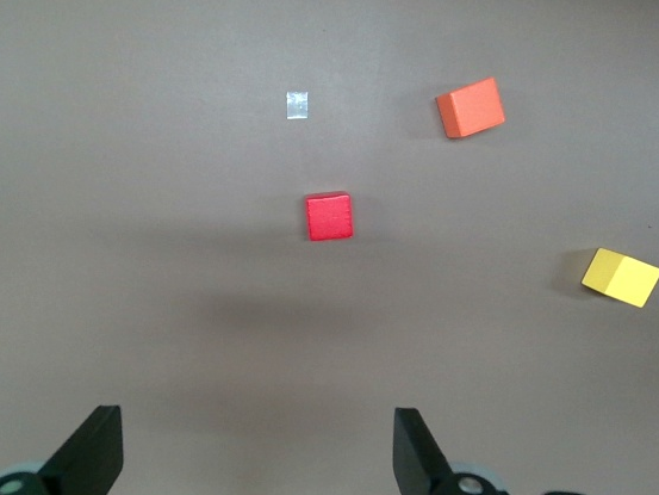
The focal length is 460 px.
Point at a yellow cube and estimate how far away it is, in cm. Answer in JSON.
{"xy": [622, 278], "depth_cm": 51.6}
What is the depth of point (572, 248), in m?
0.56
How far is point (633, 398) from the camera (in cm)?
59.6
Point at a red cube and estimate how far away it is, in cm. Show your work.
Location: (329, 216)
Edge pixels: (327, 192), (331, 240)
Apparent span = sqrt((331 - 327)**2 + (240 - 192)**2) = 48 px
Actual span ~ 5.4 cm
Depth = focal length * actual span / apparent span = 460 * 5.4 / 48 = 51.8 cm
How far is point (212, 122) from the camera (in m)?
0.53
